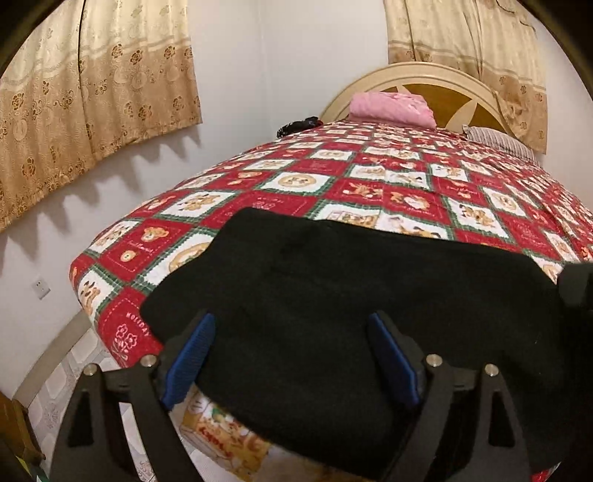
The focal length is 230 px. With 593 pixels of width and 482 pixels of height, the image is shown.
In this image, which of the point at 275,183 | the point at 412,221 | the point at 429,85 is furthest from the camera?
the point at 429,85

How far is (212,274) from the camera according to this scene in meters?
0.129

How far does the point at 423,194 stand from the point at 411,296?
0.623 feet

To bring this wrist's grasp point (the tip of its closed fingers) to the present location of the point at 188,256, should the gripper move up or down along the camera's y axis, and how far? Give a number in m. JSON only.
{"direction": "up", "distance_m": 0.032}

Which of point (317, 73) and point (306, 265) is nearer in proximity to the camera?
point (306, 265)

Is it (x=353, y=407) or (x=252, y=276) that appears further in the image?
(x=252, y=276)

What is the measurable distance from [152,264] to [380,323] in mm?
174

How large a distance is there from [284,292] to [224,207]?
155 mm

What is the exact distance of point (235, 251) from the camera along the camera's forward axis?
0.141 metres

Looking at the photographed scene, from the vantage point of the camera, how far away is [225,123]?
125.8 cm

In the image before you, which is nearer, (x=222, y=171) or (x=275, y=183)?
(x=275, y=183)

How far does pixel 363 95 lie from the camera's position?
1073 millimetres

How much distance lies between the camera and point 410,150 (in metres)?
0.458

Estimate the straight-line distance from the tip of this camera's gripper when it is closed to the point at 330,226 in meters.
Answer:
0.063

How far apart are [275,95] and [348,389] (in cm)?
199.8

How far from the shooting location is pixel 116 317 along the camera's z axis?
4.86 inches

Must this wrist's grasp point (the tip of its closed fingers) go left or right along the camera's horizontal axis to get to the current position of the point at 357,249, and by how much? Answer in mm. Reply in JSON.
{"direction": "right", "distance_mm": 42}

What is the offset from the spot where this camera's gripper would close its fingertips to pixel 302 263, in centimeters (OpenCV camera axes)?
(0.8, -2.8, 0.1)

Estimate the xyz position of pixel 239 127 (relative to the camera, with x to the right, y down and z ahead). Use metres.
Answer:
(-0.351, -0.868, 1.379)

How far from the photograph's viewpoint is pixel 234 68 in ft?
3.735

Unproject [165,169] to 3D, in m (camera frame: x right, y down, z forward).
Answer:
(-0.643, -0.429, 0.988)

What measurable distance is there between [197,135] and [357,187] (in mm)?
1200

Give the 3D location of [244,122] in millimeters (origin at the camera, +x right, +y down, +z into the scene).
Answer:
(-322, -924, 1400)

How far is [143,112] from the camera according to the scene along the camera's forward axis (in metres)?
0.714

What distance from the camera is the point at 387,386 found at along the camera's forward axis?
0.245 feet

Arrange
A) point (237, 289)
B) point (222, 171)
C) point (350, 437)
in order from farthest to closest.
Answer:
point (222, 171) → point (237, 289) → point (350, 437)

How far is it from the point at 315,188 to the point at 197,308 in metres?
0.204
